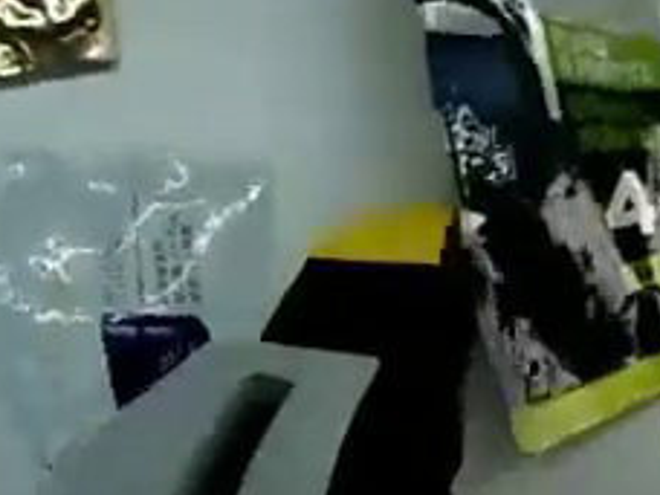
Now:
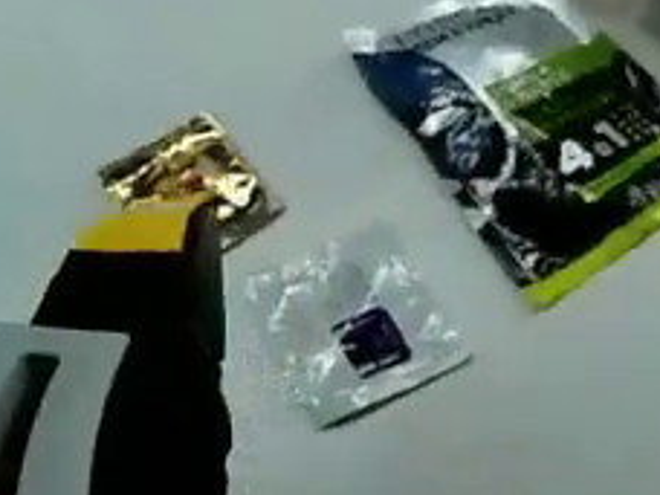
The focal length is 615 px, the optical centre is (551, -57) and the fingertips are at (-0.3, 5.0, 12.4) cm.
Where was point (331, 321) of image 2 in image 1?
[108, 305]
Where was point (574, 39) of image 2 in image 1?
out of view
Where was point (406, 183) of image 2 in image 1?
[334, 118]
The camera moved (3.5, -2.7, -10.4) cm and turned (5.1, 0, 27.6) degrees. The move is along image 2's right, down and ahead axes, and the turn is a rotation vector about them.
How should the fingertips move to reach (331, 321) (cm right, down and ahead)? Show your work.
Match in image 1: (108, 305)
Lens distortion: too large to triangulate
Estimated depth ≈ 17.4 cm
Right of the camera ≈ -7.7 cm
Down from the camera ≈ 13.1 cm
Offset = (right, down, depth) − fingertips = (-7.7, 13.1, 17.4) − (-0.3, 5.0, 12.4) = (-7.4, 8.1, 5.0) cm
If I closed now, would that point be between the fingertips? no
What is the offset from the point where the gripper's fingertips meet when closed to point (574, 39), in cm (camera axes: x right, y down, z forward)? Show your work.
Match in image 1: out of view, so can't triangulate
Estimated depth ≈ 30.7 cm
Right of the camera = (x − centre x) × depth / focal length = (574 − 551) × 30.7 / 615 = 1.1 cm
Down from the camera = (y − centre y) × depth / focal length = (39 − (-57)) × 30.7 / 615 = 4.8 cm
Offset = (right, down, depth) − fingertips = (1.1, 4.8, 30.7) − (-0.3, 5.0, 12.4) = (1.4, -0.2, 18.3) cm
If I closed now, would that point be between the fingertips? no
